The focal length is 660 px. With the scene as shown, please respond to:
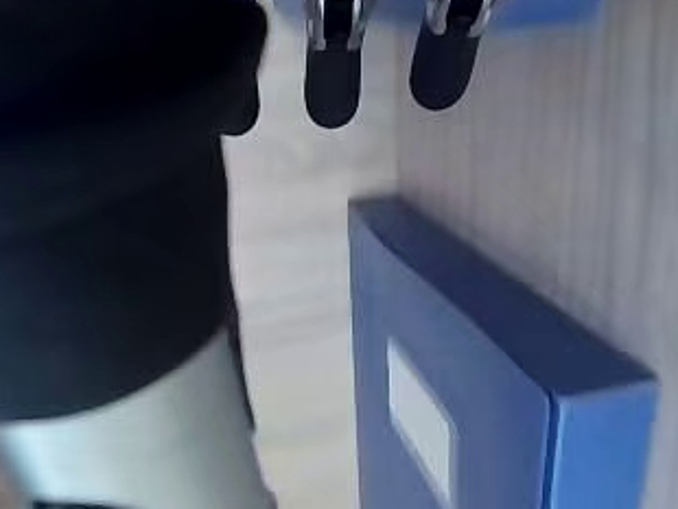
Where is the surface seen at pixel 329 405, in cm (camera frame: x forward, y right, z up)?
(45.6, -0.7, -10.5)

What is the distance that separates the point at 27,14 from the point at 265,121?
34.9 cm

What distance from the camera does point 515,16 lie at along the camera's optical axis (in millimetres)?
210

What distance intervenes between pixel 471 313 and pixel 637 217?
3.08 inches

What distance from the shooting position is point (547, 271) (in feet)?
0.822

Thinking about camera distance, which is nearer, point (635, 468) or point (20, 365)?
point (20, 365)

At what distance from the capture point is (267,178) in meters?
0.397

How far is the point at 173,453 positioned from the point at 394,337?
295 mm

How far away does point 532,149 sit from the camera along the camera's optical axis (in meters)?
0.245

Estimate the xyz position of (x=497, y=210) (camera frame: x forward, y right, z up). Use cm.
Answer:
(27.8, 6.3, 1.7)

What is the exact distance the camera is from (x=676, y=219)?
18.6 cm

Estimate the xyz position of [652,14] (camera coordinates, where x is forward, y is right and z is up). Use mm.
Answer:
(182, 80, 61)

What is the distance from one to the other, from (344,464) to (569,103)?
33.1cm

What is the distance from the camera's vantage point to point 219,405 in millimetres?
64

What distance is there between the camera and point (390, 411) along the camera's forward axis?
0.378m

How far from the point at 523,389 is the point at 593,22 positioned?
11.5 cm

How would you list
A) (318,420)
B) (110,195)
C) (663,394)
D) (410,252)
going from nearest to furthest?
(110,195)
(663,394)
(410,252)
(318,420)

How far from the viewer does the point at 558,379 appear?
0.713ft

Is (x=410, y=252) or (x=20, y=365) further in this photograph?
(x=410, y=252)

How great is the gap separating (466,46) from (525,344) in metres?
0.125

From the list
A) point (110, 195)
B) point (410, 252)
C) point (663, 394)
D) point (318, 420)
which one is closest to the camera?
point (110, 195)

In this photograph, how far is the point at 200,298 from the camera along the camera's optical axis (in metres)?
0.058
